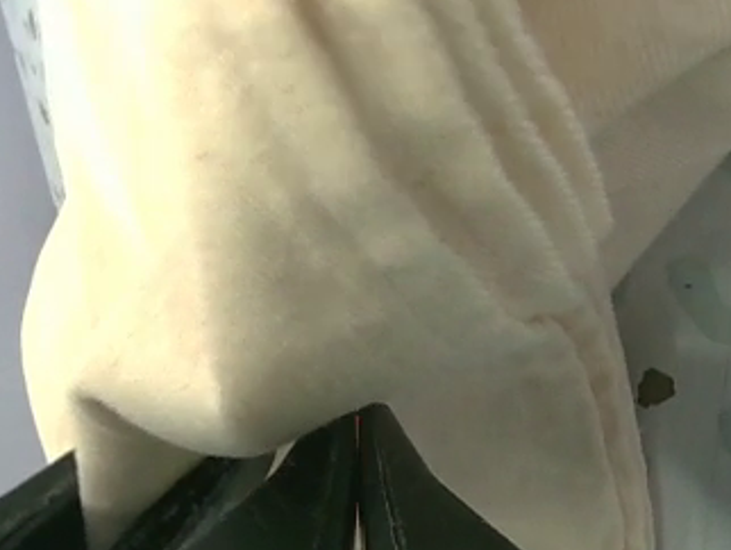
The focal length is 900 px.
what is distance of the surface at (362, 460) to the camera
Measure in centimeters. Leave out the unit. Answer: 11.8
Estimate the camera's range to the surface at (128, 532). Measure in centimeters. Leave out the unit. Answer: 14.0
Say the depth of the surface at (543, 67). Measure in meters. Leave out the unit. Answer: 0.106
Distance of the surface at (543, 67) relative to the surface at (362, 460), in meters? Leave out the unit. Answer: 0.055
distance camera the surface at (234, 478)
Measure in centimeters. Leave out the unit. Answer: 14.5
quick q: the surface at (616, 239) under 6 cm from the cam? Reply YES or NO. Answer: NO
